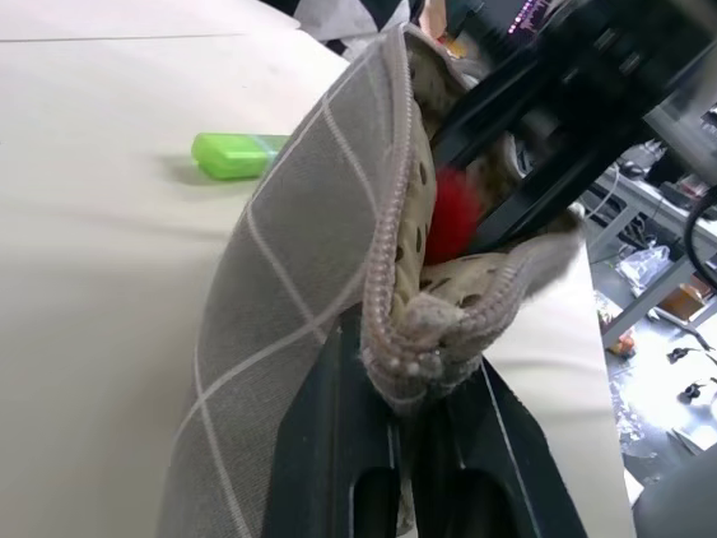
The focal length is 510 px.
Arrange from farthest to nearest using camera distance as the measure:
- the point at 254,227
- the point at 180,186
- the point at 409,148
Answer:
the point at 180,186, the point at 254,227, the point at 409,148

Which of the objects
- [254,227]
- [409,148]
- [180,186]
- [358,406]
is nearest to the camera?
[358,406]

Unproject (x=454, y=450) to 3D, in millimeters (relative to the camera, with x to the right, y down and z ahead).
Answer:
(11, 22, 60)

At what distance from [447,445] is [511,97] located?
0.114 m

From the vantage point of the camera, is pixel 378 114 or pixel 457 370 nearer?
pixel 457 370

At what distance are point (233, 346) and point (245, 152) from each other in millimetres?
175

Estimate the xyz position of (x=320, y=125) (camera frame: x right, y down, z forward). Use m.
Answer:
(-0.009, -0.035, 0.124)

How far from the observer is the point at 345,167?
114 mm

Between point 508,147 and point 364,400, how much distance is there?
11.0cm

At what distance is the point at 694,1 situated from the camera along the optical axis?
0.457 feet

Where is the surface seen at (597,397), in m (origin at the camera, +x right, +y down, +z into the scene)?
(0.145, 0.078, 0.302)

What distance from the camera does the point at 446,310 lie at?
0.200 ft

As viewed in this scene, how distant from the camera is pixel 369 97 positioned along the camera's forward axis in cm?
11.4

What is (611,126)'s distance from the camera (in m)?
0.145

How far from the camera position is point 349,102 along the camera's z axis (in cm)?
11.9

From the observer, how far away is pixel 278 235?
0.399 ft

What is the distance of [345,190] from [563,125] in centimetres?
7.9

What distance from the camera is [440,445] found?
0.063 metres

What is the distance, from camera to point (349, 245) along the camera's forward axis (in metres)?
0.106

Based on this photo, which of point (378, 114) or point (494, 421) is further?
point (378, 114)

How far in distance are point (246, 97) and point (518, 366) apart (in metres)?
0.261

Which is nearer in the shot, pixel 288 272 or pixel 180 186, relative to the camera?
pixel 288 272
